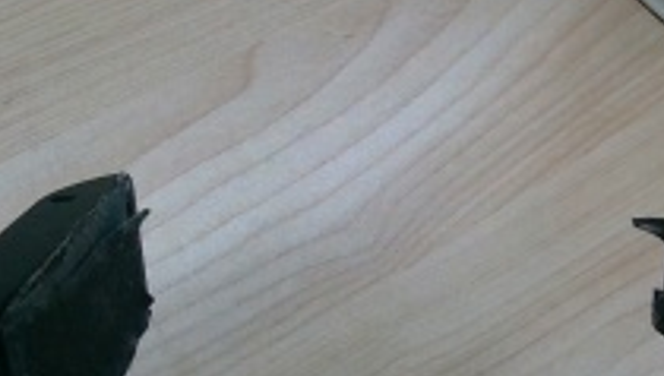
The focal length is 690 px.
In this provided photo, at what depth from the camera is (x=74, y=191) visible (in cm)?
9.9

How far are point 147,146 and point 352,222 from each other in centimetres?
6.2

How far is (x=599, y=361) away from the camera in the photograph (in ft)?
0.566

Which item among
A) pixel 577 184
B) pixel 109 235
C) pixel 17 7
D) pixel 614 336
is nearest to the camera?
pixel 109 235

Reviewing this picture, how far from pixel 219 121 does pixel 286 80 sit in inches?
0.96

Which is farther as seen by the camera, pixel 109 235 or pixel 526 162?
pixel 526 162

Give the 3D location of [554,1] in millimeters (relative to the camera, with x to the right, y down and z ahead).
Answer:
(76, -63, 233)

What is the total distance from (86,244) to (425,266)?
0.112 m

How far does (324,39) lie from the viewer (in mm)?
220

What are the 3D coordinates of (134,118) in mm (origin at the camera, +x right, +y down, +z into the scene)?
(-57, -20, 202)

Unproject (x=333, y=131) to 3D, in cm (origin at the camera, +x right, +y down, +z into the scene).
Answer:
(0.1, -1.6, 20.3)

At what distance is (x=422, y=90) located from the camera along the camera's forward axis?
21.2 centimetres

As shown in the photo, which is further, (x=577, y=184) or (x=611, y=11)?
(x=611, y=11)

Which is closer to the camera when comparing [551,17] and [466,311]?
[466,311]

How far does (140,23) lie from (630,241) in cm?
16.1

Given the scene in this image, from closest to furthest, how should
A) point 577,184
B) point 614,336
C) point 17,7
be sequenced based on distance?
1. point 614,336
2. point 577,184
3. point 17,7

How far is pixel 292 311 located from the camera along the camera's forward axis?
6.92 inches

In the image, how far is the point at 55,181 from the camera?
191mm

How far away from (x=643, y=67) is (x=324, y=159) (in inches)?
4.35

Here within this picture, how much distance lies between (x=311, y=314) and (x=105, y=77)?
0.095 metres

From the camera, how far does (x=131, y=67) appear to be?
21.1cm

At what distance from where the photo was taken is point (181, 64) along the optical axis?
0.212 m

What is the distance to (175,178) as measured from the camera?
0.193m
